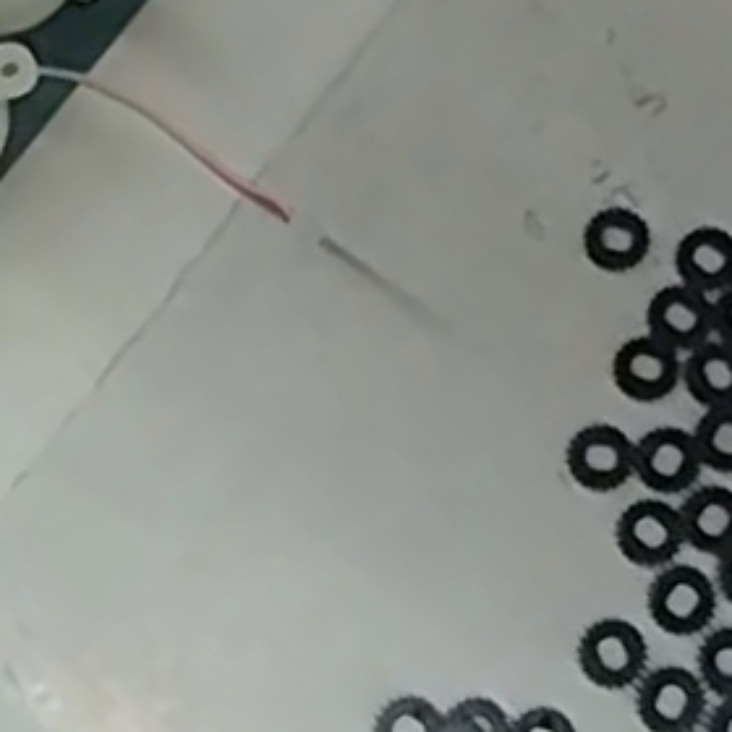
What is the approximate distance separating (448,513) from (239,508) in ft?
0.109

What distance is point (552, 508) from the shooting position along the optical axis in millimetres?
252

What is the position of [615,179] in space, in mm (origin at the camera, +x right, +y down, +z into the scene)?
(41, -31, 264)

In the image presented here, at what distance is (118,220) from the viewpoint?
0.268m

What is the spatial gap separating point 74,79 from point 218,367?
0.057 m

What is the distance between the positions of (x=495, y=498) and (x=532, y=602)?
0.68 inches

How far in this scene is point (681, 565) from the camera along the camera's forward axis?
24.9cm

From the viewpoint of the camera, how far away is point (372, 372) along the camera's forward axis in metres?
0.260

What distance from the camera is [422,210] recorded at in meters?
0.266

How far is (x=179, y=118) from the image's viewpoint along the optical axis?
27.1 centimetres

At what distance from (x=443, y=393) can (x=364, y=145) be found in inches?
1.75

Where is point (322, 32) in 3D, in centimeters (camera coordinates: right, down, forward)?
(-0.7, -5.7, 27.3)

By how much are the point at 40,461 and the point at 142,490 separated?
0.017 metres

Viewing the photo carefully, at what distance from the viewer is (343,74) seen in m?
0.271

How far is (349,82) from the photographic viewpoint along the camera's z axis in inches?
10.64

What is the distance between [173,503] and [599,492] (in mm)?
68

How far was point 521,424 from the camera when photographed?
0.841ft

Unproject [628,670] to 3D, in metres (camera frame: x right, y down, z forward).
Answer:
(0.040, 0.047, 0.246)
